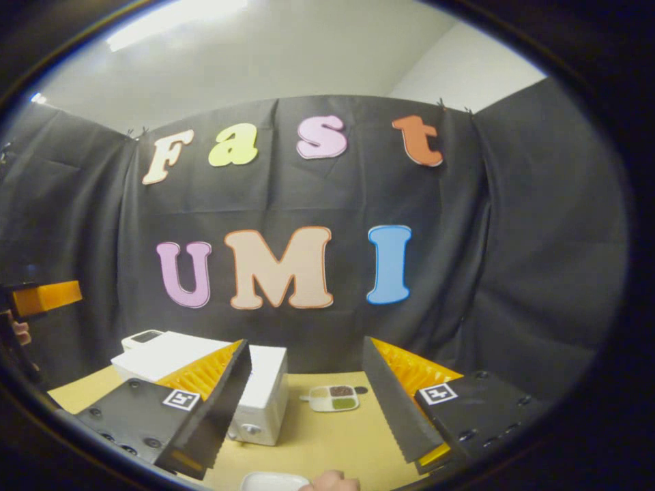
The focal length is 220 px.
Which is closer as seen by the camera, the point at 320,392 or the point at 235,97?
the point at 320,392

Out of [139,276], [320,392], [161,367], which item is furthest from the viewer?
[139,276]

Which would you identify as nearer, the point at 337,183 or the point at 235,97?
the point at 337,183

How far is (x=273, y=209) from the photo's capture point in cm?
74.9

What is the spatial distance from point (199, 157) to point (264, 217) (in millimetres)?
457

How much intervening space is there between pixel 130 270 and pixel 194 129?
2.765 feet

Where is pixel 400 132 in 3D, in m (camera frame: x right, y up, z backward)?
(0.310, 0.519, -0.754)

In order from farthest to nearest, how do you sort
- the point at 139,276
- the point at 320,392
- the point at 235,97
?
1. the point at 235,97
2. the point at 139,276
3. the point at 320,392

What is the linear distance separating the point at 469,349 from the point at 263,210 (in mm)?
1039

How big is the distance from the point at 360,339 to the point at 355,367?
0.151 meters

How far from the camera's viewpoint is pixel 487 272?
2.245 feet

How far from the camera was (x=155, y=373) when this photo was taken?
30.1 cm

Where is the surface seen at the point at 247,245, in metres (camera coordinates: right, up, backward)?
(-0.280, 0.002, -0.737)

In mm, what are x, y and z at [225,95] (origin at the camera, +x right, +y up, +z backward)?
(-680, 1228, -1082)

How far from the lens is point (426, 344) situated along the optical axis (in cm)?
75.3

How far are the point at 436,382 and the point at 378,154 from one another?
835 millimetres

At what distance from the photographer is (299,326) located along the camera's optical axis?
74.3 cm

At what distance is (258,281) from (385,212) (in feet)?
1.728

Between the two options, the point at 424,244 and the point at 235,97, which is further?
the point at 235,97

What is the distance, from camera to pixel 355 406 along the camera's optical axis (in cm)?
51.4

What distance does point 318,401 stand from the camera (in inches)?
21.57

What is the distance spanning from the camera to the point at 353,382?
67.9 centimetres

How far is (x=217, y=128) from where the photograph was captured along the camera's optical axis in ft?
2.528
